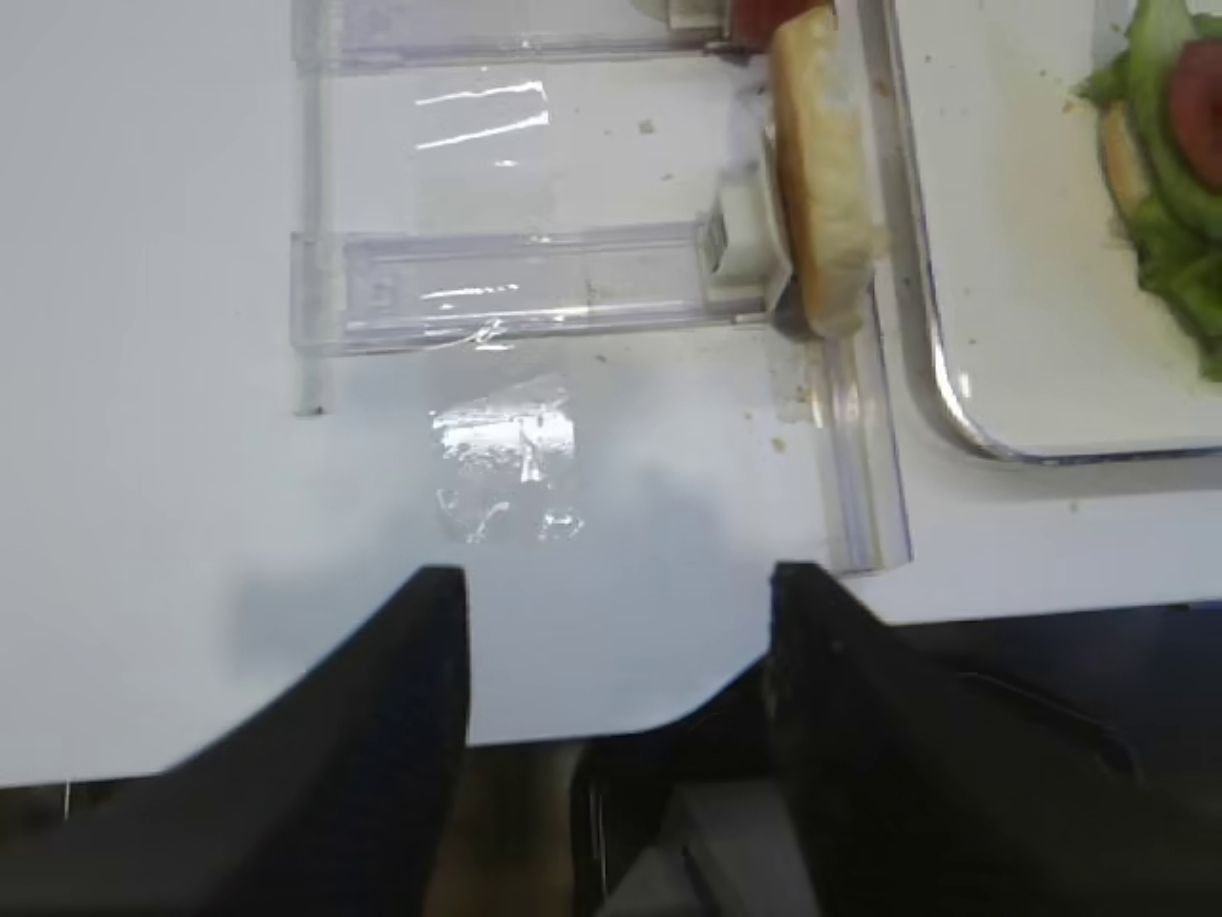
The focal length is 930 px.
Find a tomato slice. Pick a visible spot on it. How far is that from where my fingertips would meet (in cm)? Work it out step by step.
Where the fingertips would meet: pixel (621, 630), depth: about 12.1 cm
Tomato slice: pixel (1190, 138), depth: about 29.0 cm
Ahead = object depth - fingertip depth = 29.0 - 12.1 = 16.9 cm
Right of the fingertips: about 17.7 cm
Down from the fingertips: about -11.3 cm
Straight-line distance = sqrt(ahead^2 + right^2 + down^2) = sqrt(16.9^2 + 17.7^2 + (-11.3)^2) = 27.0 cm
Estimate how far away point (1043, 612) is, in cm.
29.4
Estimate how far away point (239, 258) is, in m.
0.307
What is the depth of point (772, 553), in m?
0.294
